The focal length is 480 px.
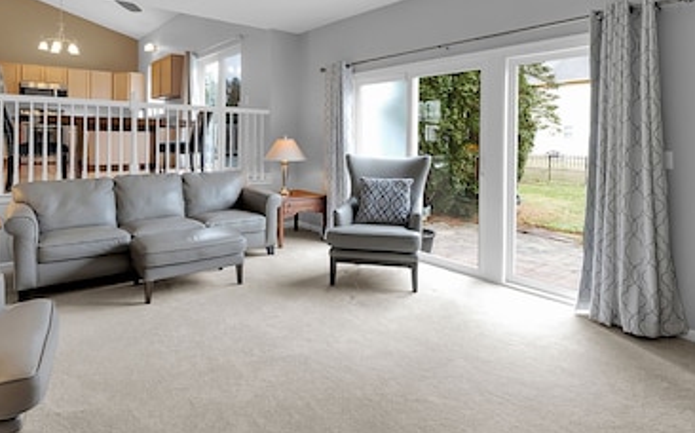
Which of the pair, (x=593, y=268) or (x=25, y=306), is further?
(x=593, y=268)

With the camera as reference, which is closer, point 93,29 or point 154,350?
point 154,350

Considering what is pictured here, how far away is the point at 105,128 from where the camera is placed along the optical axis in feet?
17.6

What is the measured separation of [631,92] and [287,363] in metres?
2.58

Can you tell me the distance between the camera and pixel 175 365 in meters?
2.65

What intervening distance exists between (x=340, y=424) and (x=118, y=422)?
920 millimetres

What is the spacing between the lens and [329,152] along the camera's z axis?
540cm

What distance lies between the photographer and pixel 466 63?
4024 mm

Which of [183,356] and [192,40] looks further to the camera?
[192,40]

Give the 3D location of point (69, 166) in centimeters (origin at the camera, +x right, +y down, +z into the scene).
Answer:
(-283, -55, 493)

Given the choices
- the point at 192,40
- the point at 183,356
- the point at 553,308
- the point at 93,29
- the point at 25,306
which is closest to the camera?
the point at 25,306

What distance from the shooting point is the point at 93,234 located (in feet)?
12.3

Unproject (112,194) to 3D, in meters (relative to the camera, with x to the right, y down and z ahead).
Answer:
(-2.04, -0.22, 4.25)

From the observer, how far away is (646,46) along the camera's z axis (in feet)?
8.91

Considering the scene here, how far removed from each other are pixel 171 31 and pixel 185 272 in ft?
20.7

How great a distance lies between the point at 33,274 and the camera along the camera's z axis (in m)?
3.51

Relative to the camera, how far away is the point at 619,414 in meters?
2.19

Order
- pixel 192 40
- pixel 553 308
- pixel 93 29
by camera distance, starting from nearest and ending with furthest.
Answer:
pixel 553 308
pixel 192 40
pixel 93 29

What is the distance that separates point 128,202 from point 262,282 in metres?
1.43

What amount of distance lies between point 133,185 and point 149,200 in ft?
0.63

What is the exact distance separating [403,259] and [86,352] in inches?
85.3

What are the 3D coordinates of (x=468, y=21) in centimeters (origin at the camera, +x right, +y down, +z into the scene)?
(104, -169, 391)

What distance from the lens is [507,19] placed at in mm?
3592
